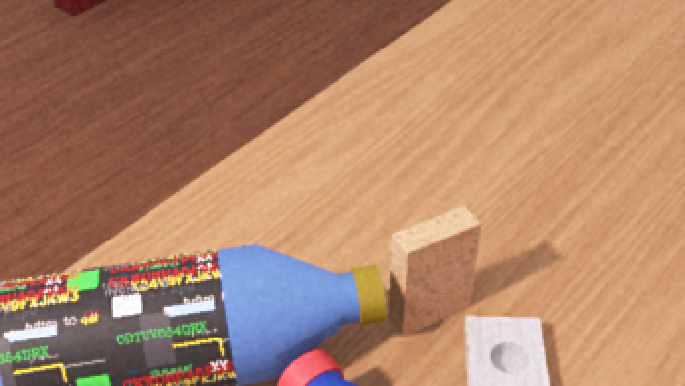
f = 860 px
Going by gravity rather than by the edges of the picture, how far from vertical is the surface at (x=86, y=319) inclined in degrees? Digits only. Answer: 66
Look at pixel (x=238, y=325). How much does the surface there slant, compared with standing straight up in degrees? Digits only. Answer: 42
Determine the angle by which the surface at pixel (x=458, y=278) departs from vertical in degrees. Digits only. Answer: 0
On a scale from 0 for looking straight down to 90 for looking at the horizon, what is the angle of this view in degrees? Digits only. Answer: 47
